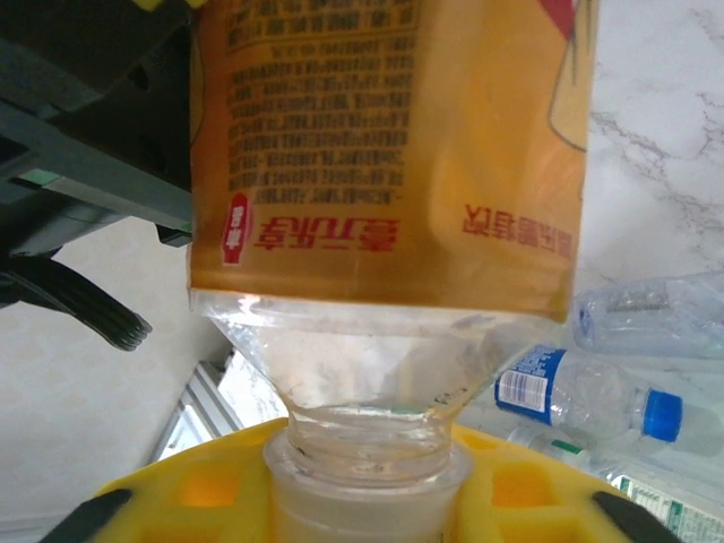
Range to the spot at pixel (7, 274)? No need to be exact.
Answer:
0.09 m
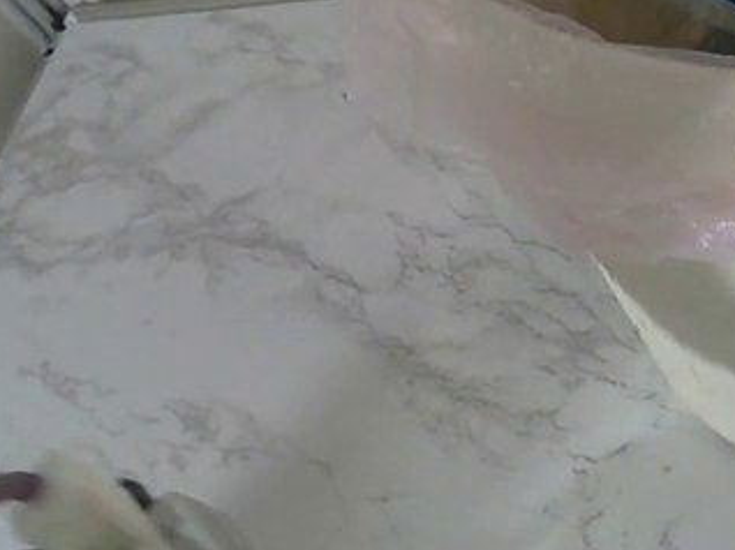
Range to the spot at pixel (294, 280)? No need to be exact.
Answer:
0.57 m
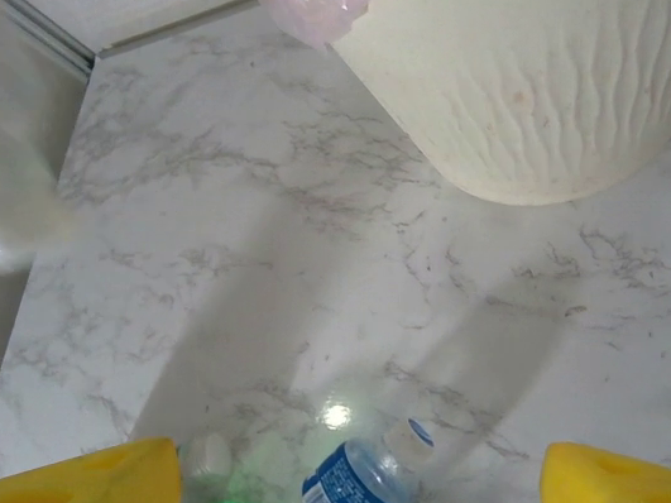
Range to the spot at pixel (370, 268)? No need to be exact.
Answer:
0.43 m
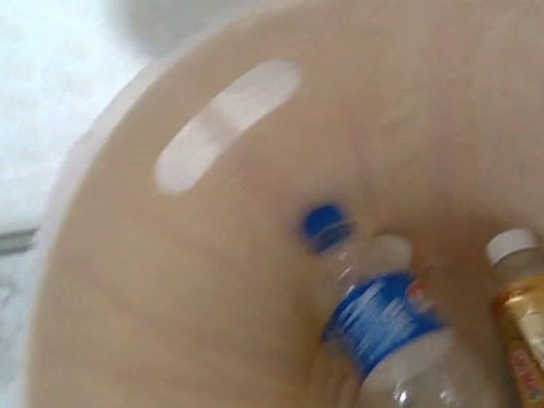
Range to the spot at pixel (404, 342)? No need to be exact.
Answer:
0.29 m
